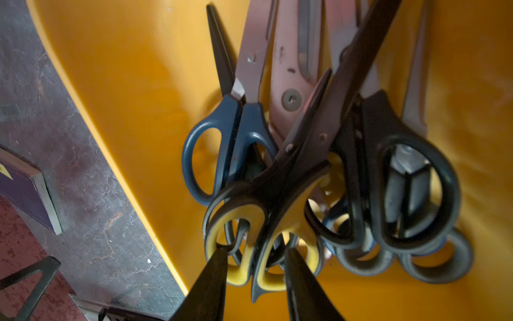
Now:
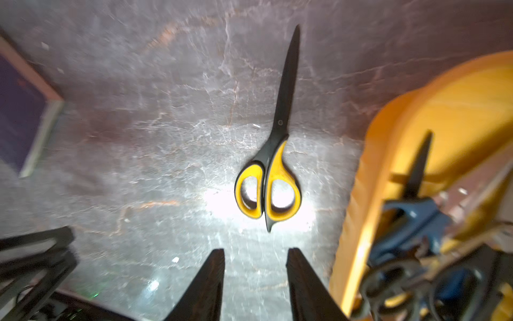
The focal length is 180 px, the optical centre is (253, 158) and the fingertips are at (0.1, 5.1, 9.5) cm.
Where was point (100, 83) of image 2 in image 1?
[43, 148]
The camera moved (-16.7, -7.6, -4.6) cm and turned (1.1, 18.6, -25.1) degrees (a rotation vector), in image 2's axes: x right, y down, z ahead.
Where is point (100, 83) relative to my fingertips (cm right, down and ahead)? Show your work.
In image 1: (43, 148)
Lens distortion: small
Without the rotation = (43, 148) rotated by (-1.1, -18.6, 25.1) degrees = (-135, -20)
Shift in x = -135 - 100 = -235 px
Pixels from centre = -135 - 253 = -388 px
Depth = (focal length * move right - pixels from centre * move ahead) / shift = (180 * (-16.7) - (-388) * (-4.6)) / (-235) = (-3006 - 1784.8) / (-235) = -4790.8 / (-235) = 20.4 cm
Right of the camera ≈ -17.4 cm
Down from the camera ≈ -7.9 cm
Offset = (right, down, depth) - fingertips = (-17.4, -7.9, 20.4) - (0.1, 5.1, 9.5) = (-17.5, -13.0, 10.9) cm
Would closing now pinch that exact spot? no
